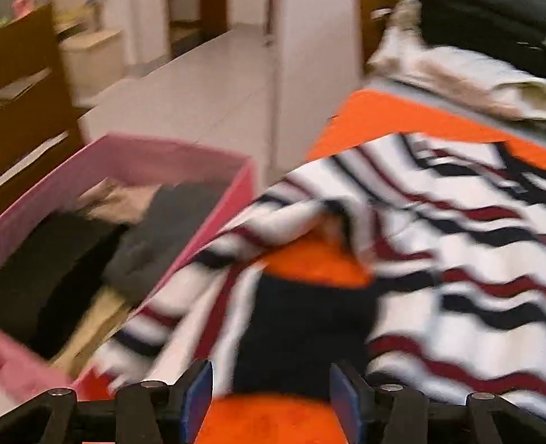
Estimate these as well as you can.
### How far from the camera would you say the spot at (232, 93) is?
2315 mm

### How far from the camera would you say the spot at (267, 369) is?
216 mm

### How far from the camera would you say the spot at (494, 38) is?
531 mm

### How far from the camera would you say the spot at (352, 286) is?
252 mm

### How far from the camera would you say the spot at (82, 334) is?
450 mm

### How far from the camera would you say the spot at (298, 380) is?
213 mm

